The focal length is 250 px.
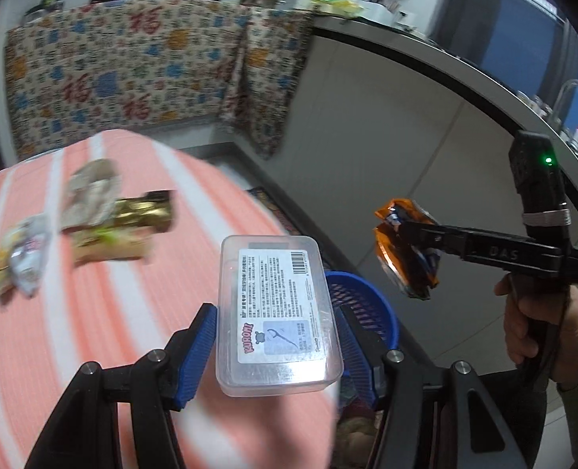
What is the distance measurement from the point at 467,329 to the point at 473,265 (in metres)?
0.191

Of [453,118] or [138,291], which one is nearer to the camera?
[138,291]

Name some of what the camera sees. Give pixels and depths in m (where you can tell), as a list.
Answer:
- flowered cloth [140,68]: 0.625 m
- small packet [25,262]
- clear plastic box [275,314]
- striped table [81,345]: 0.134 m
- curved dark-edged counter [458,72]

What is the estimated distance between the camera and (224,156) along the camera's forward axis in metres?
1.259

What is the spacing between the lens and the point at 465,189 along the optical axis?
1.520ft

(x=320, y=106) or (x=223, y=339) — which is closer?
(x=223, y=339)

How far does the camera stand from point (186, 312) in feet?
0.633

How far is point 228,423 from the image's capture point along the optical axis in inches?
5.43

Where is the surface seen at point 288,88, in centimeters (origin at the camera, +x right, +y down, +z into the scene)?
(0.3, -52.3, 77.3)

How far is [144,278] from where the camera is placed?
7.91 inches

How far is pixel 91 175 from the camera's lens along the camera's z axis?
0.183 m

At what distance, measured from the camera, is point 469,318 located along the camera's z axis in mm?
513

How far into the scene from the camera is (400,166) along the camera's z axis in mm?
588

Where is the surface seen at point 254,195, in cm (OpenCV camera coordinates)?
(-15.4, -18.0, 110.8)

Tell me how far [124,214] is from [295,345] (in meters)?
0.218

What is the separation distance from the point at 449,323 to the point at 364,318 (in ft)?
0.877

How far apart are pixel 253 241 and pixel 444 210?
565 mm
